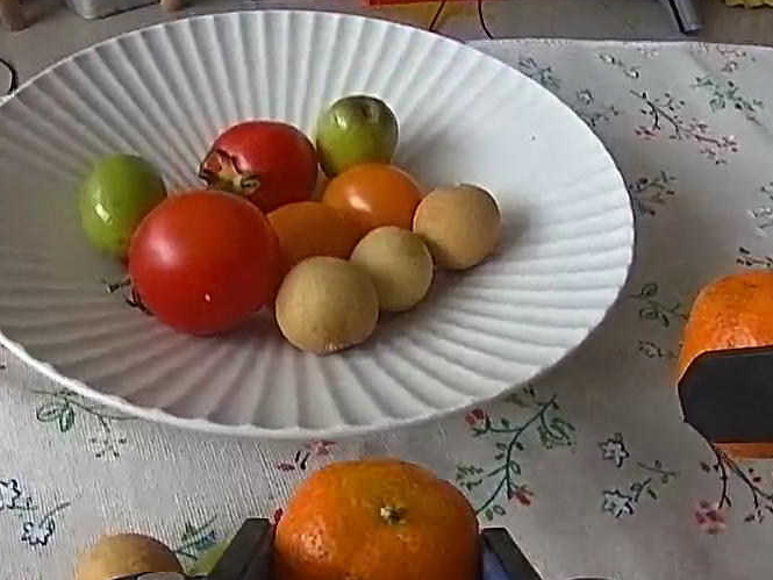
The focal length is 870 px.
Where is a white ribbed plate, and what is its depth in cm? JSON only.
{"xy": [157, 92], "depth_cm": 29.8}
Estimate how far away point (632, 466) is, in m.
0.234
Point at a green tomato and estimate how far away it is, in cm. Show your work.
Position in the image: (119, 191)
Edge pixels: (90, 240), (143, 159)
Span in pixels = √((143 - 90)² + (240 - 159)²) = 97 px
Real span ≈ 2.8 cm
Distance = focal length · real span / span in pixels = 870 · 2.8 / 97 = 25.1 cm
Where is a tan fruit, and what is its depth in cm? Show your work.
Position in the image: (326, 301)
Edge pixels: (276, 305), (379, 305)
Span in pixels = 379 - 276 = 103 px
Real span ≈ 2.7 cm
Distance = focal length · real span / span in pixels = 870 · 2.7 / 103 = 22.8 cm
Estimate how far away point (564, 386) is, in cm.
25.2
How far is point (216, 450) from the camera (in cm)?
22.6
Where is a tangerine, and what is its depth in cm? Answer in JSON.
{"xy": [377, 543], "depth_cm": 13.4}
